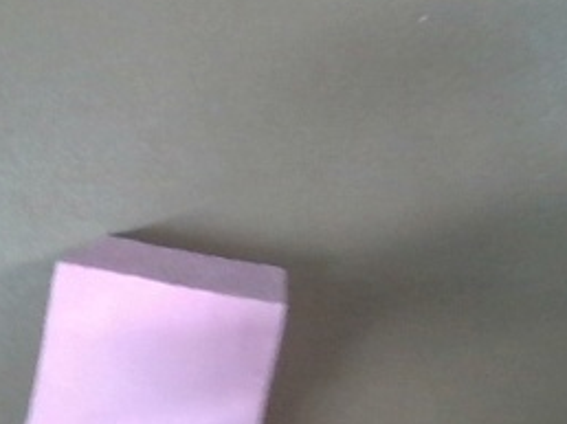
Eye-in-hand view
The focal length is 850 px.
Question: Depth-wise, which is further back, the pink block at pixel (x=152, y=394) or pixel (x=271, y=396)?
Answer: pixel (x=271, y=396)

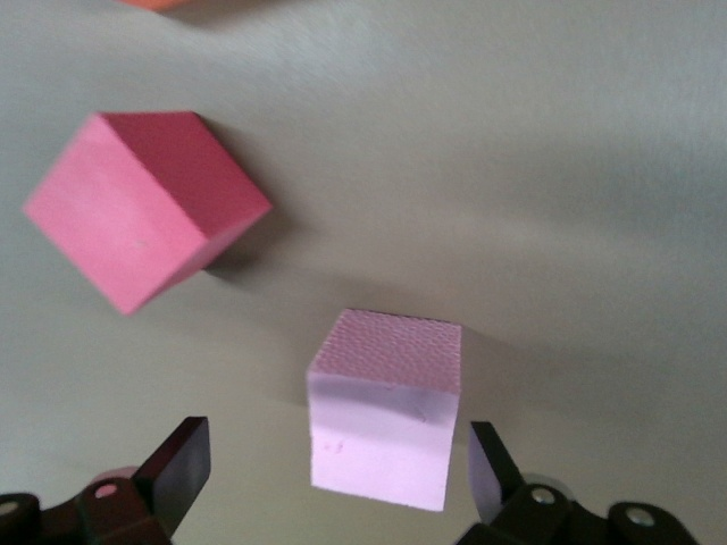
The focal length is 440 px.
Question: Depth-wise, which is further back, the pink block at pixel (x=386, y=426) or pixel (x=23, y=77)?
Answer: pixel (x=23, y=77)

